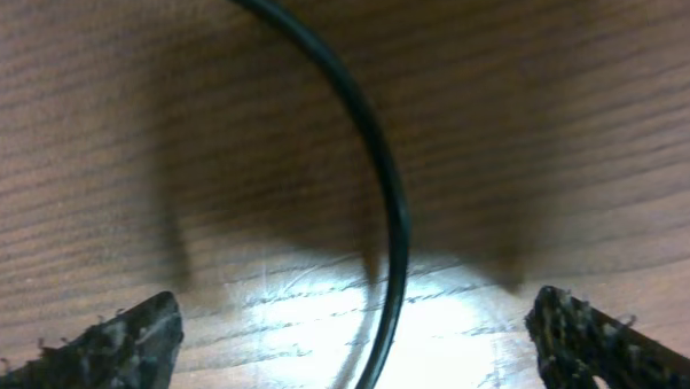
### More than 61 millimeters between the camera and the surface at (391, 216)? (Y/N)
Y

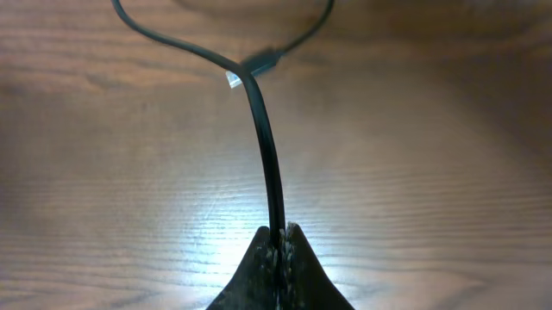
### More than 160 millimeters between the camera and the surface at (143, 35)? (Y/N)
Y

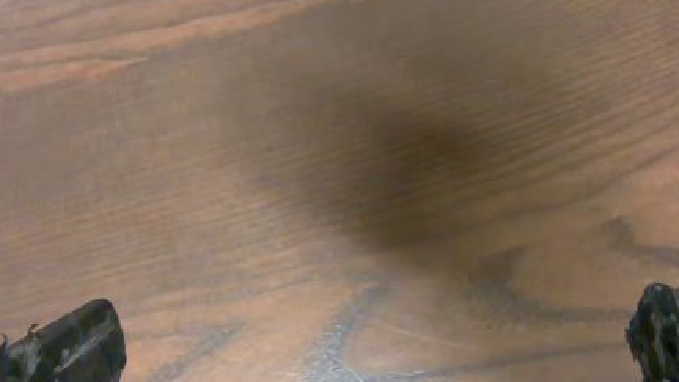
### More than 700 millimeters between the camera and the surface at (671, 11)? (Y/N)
N

